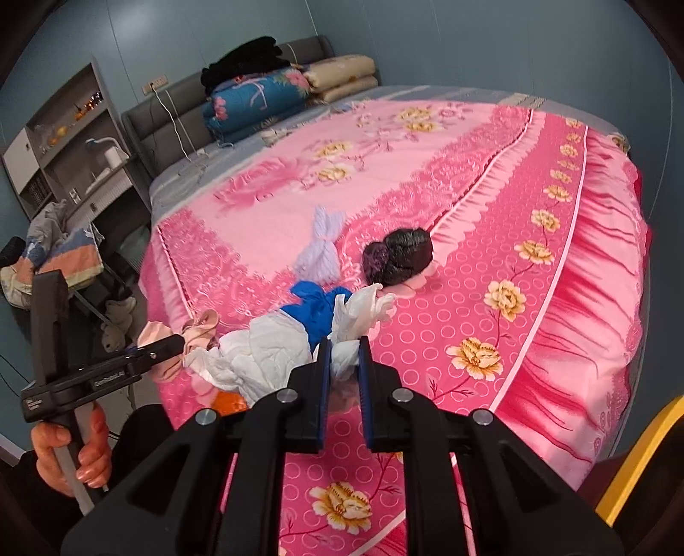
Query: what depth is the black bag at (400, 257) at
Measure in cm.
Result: Close to 26.8 centimeters.
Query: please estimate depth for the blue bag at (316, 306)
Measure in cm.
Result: Looks like 25.8 centimeters.
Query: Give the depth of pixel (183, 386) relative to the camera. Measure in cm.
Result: Around 25.8 centimeters.
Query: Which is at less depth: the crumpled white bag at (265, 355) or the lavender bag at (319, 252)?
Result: The crumpled white bag, it seems.
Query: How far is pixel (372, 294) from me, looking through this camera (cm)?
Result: 13.4 centimeters from the camera.
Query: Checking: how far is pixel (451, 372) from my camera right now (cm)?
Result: 20.7 centimeters, roughly.
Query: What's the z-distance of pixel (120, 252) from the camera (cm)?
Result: 126.2 centimeters, roughly.
